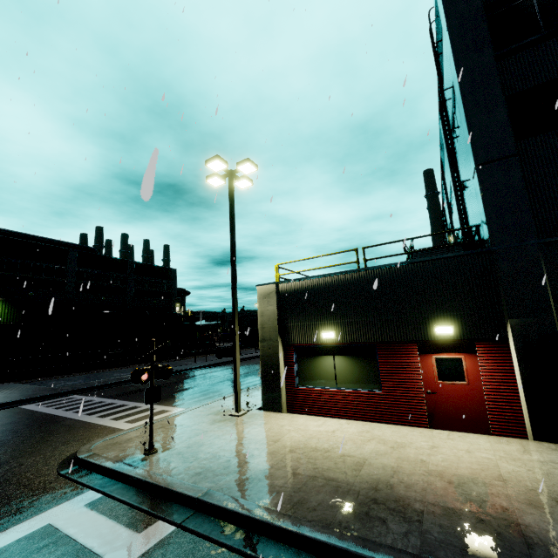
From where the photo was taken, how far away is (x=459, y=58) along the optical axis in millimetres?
8773

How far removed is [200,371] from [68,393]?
32.4ft

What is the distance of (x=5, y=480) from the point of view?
6.96 metres

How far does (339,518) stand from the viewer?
177 inches

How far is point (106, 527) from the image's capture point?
502cm

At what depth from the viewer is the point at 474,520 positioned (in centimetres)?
426

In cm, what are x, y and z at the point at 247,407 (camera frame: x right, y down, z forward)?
(-130, 524, 1137)

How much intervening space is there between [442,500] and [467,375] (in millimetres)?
4204

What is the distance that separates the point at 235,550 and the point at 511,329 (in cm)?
794

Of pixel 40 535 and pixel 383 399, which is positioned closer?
pixel 40 535

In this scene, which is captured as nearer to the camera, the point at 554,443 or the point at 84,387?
the point at 554,443

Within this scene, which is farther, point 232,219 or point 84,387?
point 84,387

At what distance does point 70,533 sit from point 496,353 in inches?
403

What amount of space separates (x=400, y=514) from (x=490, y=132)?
9.78 meters

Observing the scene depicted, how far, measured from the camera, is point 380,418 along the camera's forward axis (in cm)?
884

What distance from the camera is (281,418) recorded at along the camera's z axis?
978cm

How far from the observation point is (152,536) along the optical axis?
4.71 m

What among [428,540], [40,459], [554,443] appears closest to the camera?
[428,540]

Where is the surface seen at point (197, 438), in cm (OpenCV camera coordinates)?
(-242, 474, 827)

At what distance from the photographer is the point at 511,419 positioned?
7254 mm

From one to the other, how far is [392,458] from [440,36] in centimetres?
1598

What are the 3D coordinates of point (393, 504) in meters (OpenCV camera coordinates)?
(1.96, 3.84, 4.76)

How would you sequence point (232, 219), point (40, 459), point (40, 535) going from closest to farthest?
point (40, 535) < point (40, 459) < point (232, 219)
